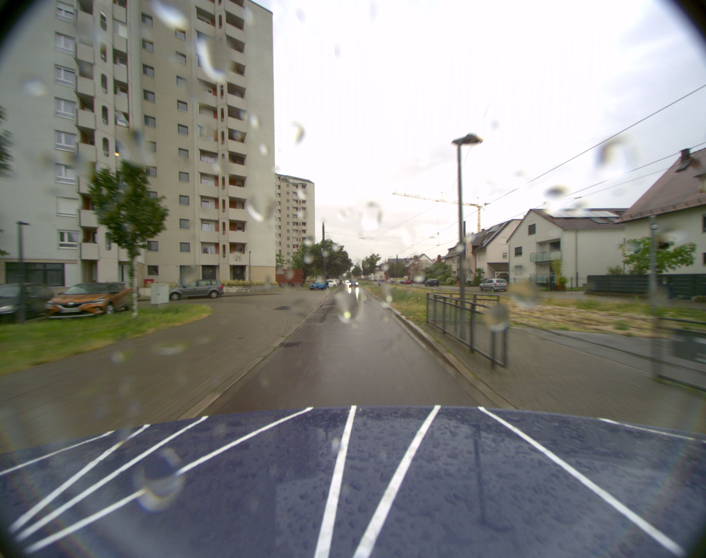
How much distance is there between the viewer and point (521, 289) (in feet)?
96.3

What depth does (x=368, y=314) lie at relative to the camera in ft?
36.2

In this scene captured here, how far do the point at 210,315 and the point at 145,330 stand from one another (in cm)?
327

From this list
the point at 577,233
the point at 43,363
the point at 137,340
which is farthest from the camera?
the point at 577,233

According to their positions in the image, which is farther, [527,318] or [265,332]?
[527,318]

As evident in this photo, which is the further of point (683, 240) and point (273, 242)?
point (273, 242)

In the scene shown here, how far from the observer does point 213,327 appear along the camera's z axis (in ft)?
26.8

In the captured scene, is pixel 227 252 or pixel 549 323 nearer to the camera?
pixel 549 323

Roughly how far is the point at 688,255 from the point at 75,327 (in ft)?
105

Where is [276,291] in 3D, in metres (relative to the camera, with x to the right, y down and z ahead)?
(-9.54, 1.16, 30.53)

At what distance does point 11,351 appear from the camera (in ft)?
17.6

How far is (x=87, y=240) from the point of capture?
813 inches

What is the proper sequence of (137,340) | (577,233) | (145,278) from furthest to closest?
(577,233) → (145,278) → (137,340)

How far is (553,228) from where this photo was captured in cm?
3122

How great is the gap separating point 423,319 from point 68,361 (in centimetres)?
887

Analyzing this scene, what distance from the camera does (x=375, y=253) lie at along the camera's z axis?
130 ft

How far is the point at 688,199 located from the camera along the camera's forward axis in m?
18.4

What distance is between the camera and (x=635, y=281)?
17.7 m

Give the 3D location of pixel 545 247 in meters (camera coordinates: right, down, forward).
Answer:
(26.19, -4.72, 33.87)

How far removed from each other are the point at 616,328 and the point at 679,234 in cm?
2125

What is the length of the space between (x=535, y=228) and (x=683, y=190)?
15.0 m

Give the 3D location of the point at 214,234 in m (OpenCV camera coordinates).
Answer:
(-16.23, -5.44, 28.80)

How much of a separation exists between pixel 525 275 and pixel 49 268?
52.1m
